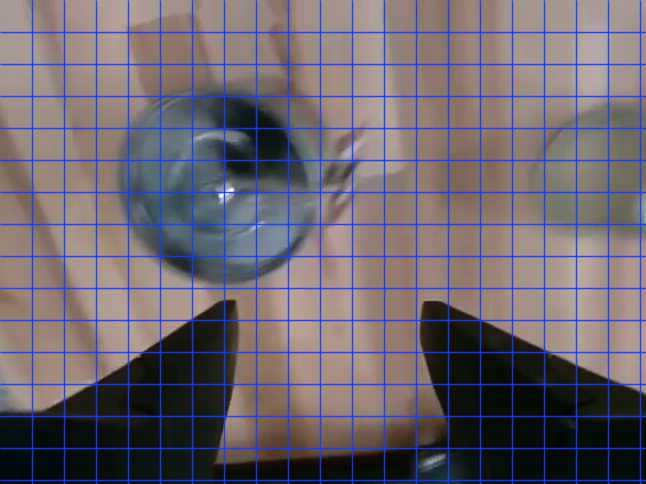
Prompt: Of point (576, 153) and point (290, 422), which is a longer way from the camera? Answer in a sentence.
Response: From the camera's viewpoint, the farther of point (576, 153) and point (290, 422) is point (290, 422).

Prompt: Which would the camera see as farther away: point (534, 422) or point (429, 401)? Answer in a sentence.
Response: Between point (534, 422) and point (429, 401), the greater distance from the camera belongs to point (429, 401).

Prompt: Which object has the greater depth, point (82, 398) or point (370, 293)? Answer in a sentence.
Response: Comparing point (82, 398) with point (370, 293), the object at greater depth is point (370, 293).

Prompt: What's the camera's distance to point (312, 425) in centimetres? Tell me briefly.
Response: Judging by eye, point (312, 425) is 30.3 cm from the camera.

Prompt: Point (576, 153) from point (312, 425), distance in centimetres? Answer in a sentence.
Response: Measured point to point, point (576, 153) and point (312, 425) are 23.3 cm apart.

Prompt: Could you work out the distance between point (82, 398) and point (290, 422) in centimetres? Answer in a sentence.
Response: The actual distance between point (82, 398) and point (290, 422) is close to 26.7 cm.

